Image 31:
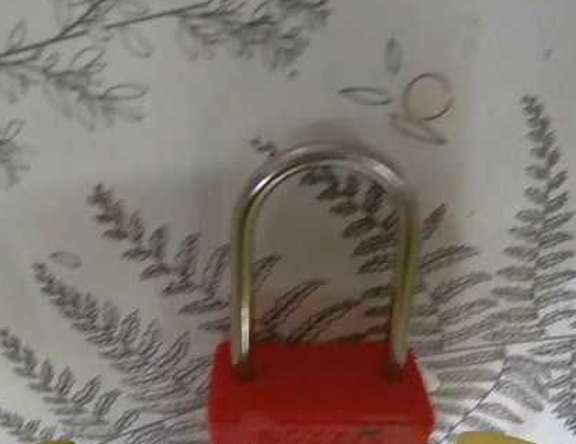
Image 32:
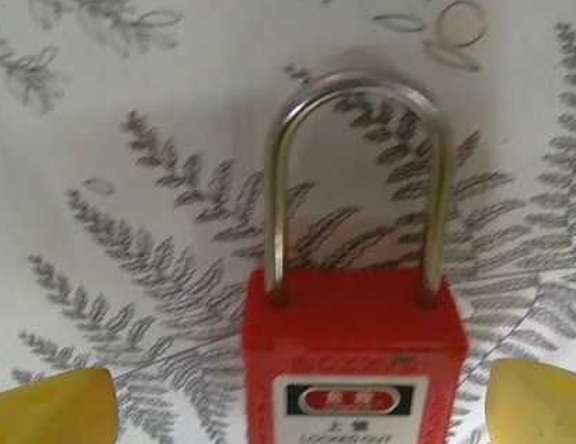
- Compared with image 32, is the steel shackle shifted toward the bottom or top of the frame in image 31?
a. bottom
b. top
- a.
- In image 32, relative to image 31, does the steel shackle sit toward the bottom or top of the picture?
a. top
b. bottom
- a.
